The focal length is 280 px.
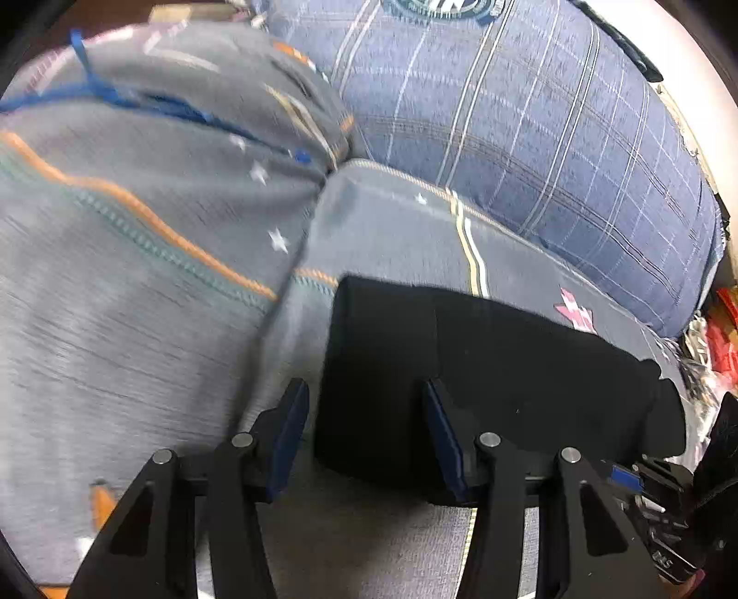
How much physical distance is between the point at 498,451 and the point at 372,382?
6.8 centimetres

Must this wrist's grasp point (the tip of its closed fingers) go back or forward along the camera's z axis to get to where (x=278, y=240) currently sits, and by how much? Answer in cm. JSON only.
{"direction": "forward", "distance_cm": 3.1}

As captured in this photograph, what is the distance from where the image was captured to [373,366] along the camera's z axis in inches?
5.17

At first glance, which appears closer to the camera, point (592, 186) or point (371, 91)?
point (371, 91)

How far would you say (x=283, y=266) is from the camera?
6.29 inches

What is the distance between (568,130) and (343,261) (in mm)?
377

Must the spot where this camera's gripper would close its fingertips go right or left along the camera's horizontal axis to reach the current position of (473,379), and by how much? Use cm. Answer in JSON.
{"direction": "right", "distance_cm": 5.6}

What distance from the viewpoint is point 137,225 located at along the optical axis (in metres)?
0.078

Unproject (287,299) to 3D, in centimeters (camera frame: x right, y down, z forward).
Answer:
(-4.7, -0.7, 16.5)

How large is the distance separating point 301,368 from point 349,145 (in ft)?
0.899

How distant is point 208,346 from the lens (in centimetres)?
10.1

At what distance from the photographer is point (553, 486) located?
5.8 cm

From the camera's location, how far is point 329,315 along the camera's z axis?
6.72 inches

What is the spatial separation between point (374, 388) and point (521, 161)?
0.357 meters

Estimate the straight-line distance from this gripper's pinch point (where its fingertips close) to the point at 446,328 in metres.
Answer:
0.055

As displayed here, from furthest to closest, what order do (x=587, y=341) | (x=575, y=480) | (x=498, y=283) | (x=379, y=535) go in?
1. (x=498, y=283)
2. (x=587, y=341)
3. (x=379, y=535)
4. (x=575, y=480)

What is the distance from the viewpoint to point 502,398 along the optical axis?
0.133 meters

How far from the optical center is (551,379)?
152mm

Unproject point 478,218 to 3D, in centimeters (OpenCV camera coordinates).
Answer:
(14.0, -11.6, 32.3)

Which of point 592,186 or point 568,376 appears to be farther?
point 592,186

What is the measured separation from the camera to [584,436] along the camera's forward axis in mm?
140

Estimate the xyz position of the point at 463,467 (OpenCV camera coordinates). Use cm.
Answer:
(2.7, 4.4, 6.8)

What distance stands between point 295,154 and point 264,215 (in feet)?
0.240

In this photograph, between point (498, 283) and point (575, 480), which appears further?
point (498, 283)

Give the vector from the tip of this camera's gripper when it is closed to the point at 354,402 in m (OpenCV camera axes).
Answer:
(-0.005, 0.005, -0.011)

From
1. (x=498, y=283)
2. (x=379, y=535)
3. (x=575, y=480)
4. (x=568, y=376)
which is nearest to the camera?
(x=575, y=480)

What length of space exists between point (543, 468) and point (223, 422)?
11.7 cm
